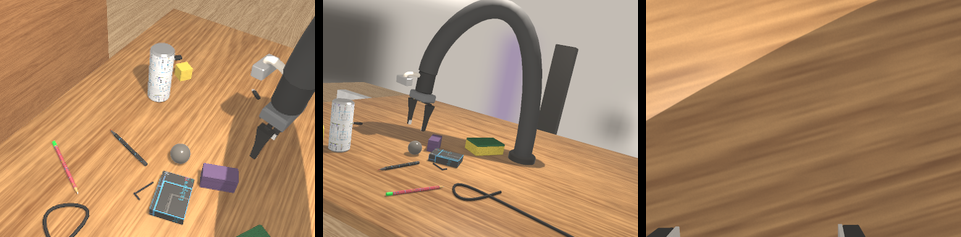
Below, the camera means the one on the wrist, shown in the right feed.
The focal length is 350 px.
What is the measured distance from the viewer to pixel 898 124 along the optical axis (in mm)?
173

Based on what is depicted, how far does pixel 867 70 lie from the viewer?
171 millimetres

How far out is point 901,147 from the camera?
174 mm

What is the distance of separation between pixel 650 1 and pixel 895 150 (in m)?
0.137

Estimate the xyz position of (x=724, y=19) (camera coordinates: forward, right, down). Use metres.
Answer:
(0.170, -0.037, -0.047)

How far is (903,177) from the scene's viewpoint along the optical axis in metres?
0.175

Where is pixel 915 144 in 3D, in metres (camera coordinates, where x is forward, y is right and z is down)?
(0.174, 0.056, 0.013)

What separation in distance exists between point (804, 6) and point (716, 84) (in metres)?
0.056

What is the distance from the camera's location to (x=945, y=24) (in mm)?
170

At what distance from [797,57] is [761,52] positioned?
1.7 centimetres

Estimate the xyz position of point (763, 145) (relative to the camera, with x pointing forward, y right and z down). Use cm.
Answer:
(17.4, -2.0, 1.3)

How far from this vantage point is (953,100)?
0.173 metres

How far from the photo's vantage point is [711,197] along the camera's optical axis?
0.175 m

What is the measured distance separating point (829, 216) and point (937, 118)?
73mm

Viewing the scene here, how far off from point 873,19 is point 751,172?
95 millimetres

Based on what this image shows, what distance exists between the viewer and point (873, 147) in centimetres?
17.4

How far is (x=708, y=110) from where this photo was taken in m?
0.172
